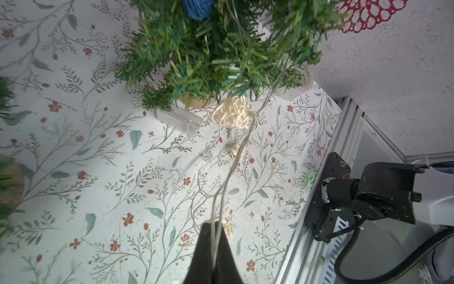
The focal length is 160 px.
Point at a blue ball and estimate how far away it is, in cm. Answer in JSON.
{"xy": [202, 10], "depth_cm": 12.4}
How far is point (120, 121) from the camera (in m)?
0.271
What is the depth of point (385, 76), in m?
0.419
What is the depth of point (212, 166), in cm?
30.3
